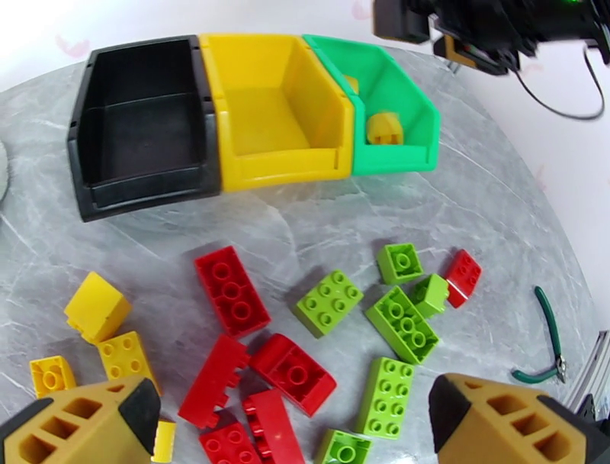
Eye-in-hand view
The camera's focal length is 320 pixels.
[request] In a sideways sweep starting at the far left edge of the camera view, does the gripper line up with the yellow lego at 98,308 after or before its current spot?
[reply] before
[request] Would turning the camera to the left make the yellow brick at 121,353 drift toward the edge of the frame?
[reply] no
